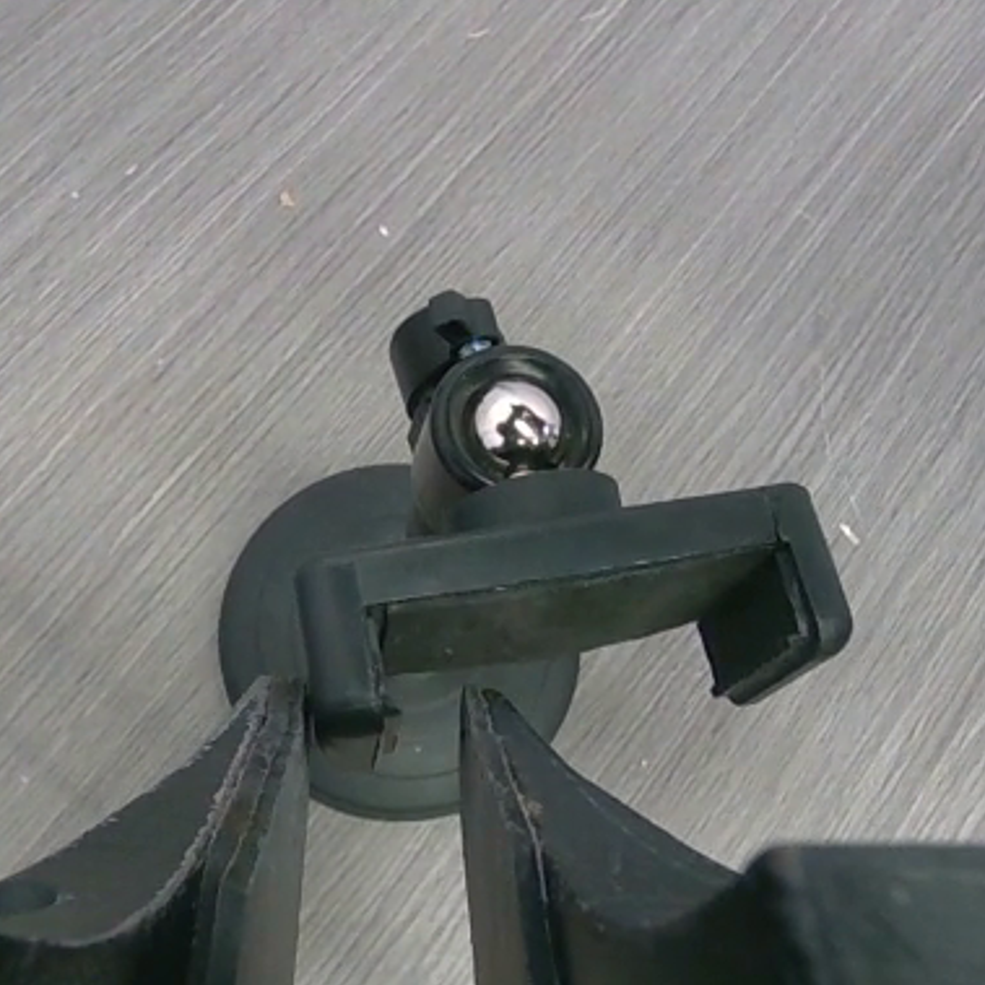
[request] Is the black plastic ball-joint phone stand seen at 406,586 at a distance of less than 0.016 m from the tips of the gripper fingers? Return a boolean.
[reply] false
